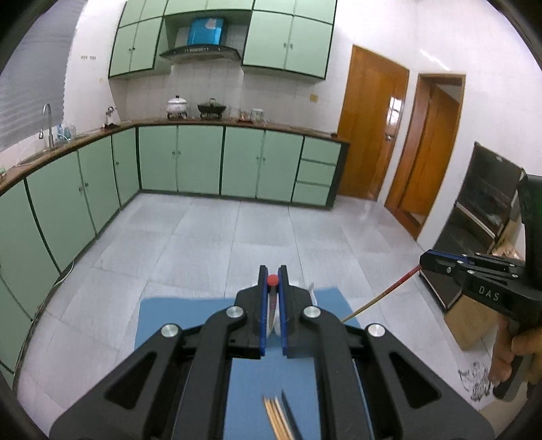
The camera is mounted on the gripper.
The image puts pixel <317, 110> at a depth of 2.1 m.
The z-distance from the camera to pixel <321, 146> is 1.8 m.
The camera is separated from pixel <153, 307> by 0.4 m.
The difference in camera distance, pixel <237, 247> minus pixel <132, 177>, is -0.2 m.
